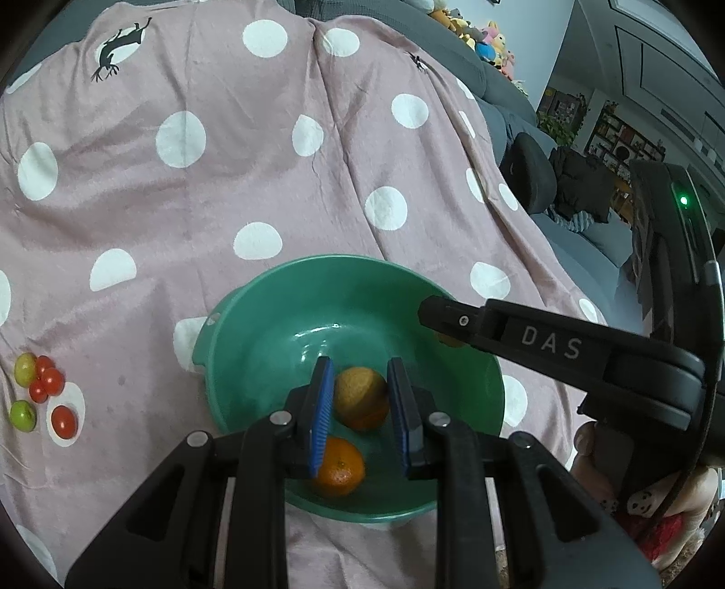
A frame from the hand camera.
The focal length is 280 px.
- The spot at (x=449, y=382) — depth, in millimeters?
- Maybe 240 mm.
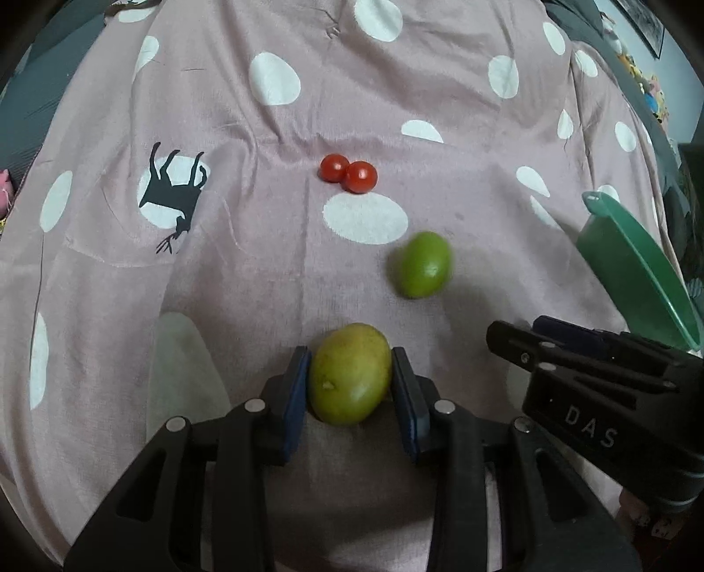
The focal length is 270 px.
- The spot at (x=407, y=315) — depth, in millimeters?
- Maybe 152 mm.
